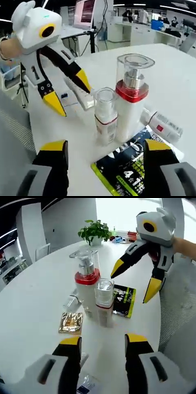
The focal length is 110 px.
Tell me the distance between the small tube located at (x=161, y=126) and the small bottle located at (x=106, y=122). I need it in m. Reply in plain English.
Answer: 0.136 metres
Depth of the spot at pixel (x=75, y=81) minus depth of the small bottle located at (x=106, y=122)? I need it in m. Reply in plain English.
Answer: It's 0.057 metres deeper.
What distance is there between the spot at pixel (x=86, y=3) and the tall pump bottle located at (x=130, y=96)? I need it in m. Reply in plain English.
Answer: Approximately 0.739 metres.
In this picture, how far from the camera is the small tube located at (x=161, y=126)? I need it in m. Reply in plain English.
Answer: Around 0.201 metres.
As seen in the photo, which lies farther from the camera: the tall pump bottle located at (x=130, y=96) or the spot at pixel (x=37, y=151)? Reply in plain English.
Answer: It's the spot at pixel (x=37, y=151).
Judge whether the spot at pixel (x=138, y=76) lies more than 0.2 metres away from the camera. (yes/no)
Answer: no
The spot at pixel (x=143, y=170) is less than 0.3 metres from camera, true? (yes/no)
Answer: yes
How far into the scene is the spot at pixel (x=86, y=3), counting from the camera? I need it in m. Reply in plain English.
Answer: It's 0.518 metres away.
